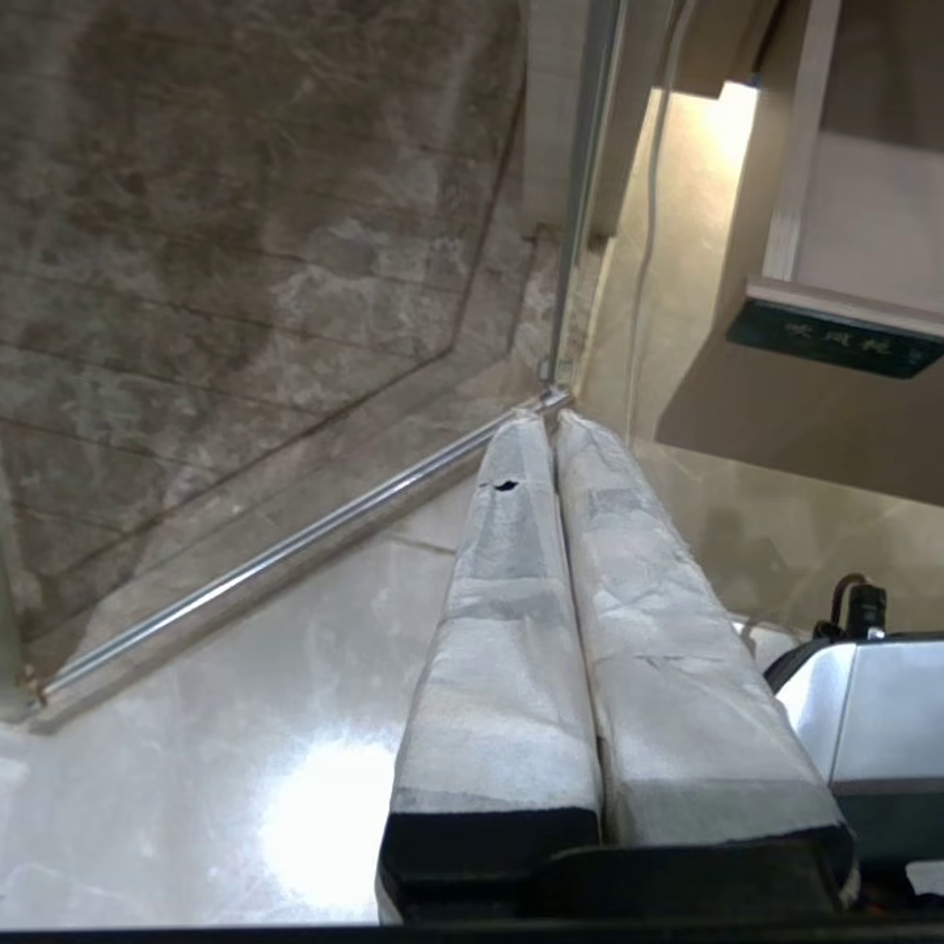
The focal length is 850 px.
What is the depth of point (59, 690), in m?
0.704
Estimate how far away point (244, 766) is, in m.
0.721
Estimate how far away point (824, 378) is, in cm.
44.0
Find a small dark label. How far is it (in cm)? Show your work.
Pixel: (826, 338)
Edges: (735, 319), (934, 362)
Span in the image = √((934 − 735)² + (362 − 319)²) = 204 px
True span ≈ 9.7 cm
Depth = focal length × true span ÷ span in the image = 850 × 9.7 ÷ 204 = 40.4 cm
